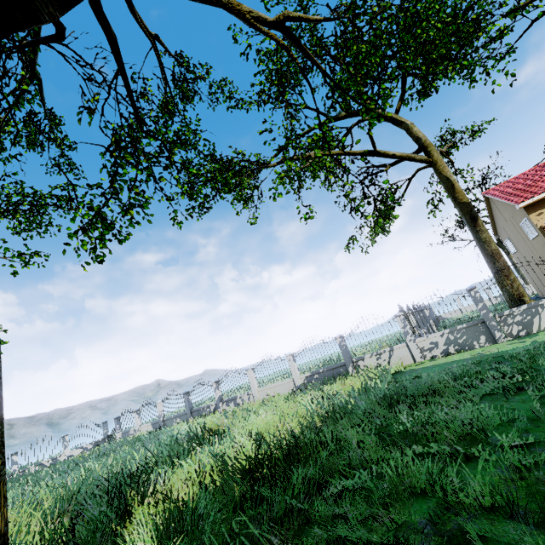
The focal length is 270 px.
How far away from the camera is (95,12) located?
5793mm

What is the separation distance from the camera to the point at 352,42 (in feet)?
34.1

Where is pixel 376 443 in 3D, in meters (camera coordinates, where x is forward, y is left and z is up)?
(4.76, -1.82, -2.98)

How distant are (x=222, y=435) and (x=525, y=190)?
2499 cm

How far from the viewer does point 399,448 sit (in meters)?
4.39

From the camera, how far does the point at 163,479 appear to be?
6.35 metres

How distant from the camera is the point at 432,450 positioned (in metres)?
4.10

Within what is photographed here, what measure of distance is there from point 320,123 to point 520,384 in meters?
8.92

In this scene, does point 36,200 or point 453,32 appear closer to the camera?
point 453,32

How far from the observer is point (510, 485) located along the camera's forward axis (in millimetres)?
2725

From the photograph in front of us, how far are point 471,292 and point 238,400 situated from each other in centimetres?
1442

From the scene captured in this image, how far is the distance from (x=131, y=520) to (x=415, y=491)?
5.47 m

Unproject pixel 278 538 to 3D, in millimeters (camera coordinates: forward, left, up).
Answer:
(2834, -58, -2768)

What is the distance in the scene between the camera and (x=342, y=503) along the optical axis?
10.8ft

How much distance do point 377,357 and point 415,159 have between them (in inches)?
609

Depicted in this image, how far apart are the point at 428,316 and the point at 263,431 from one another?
75.8ft

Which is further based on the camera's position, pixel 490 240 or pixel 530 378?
pixel 490 240

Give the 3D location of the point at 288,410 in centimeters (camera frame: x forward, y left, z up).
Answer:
(970, -56, -489)

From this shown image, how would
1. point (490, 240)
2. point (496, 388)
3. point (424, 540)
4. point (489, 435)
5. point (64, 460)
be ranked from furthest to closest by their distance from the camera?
point (64, 460)
point (490, 240)
point (496, 388)
point (489, 435)
point (424, 540)

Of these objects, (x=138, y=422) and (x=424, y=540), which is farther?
(x=138, y=422)

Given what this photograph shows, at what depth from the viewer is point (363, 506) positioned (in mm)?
3281

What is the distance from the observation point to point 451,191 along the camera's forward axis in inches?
750

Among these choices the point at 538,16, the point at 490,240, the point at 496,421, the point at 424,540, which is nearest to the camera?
the point at 424,540
